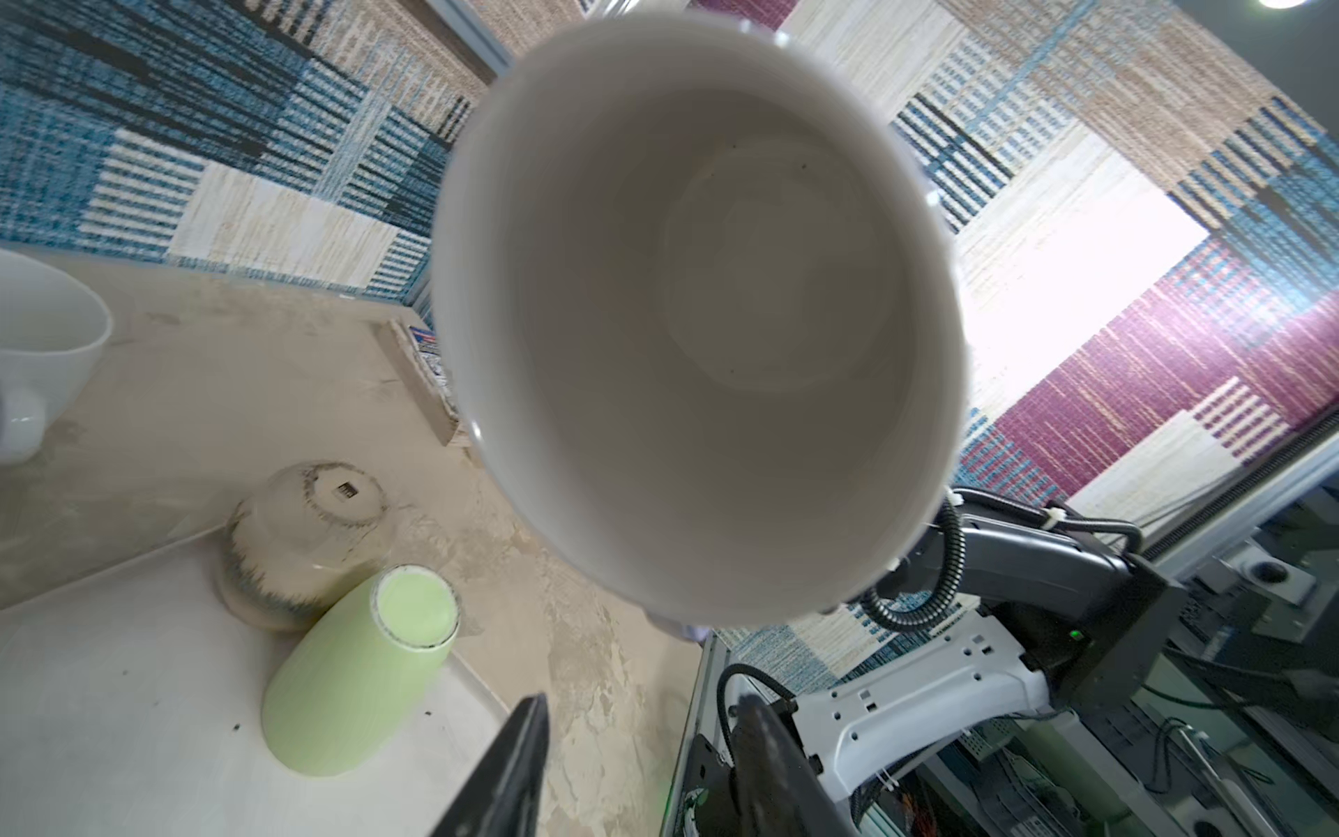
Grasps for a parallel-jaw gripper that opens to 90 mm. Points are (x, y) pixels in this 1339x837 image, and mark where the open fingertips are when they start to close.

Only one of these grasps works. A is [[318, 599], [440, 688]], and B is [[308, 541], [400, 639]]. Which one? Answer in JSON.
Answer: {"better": "A", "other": "finger_hits_object"}

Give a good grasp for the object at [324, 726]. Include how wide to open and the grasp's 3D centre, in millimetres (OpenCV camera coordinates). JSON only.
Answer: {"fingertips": [[321, 596], [436, 695]], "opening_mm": 90, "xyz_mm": [-161, 139, 287]}

